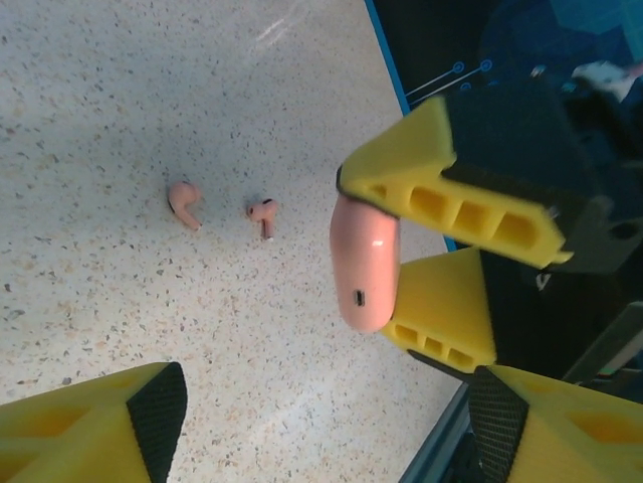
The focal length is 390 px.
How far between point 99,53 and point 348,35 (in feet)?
1.293

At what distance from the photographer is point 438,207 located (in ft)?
0.369

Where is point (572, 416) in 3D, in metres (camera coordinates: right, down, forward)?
(0.043, 0.030, 0.066)

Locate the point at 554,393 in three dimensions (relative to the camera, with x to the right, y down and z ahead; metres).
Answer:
(0.043, 0.028, 0.072)

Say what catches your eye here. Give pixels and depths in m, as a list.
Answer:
- pink case (364, 264): 0.122 m

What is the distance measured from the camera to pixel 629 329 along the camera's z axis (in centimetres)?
11.0

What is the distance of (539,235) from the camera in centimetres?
9.8

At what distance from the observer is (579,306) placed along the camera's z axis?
0.128 meters

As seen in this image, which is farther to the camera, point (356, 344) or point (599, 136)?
point (356, 344)

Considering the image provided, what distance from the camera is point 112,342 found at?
7.60 inches

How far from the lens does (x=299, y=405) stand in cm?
27.9

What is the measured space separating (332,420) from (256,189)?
0.616ft

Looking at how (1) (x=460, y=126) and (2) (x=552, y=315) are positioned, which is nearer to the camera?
(1) (x=460, y=126)

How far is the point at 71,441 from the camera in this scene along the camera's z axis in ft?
0.202

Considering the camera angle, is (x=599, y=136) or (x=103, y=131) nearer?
(x=599, y=136)

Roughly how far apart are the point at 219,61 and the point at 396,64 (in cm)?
46.3

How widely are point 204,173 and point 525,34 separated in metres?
0.554

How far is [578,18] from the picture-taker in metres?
0.538
